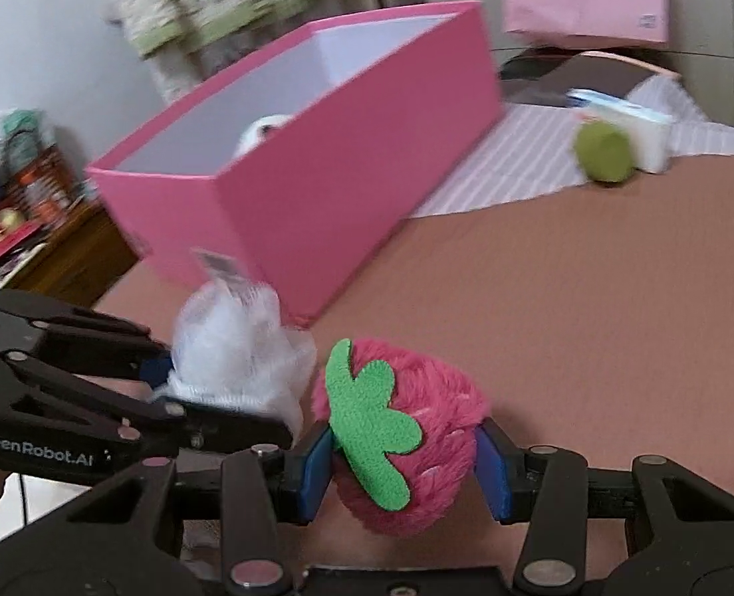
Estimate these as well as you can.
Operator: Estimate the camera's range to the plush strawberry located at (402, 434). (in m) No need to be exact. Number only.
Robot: 0.13
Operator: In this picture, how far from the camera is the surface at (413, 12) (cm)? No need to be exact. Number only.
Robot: 40
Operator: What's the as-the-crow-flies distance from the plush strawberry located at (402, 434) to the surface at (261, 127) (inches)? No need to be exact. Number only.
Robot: 11
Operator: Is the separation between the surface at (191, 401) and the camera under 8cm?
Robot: no
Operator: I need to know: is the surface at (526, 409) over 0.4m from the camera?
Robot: no
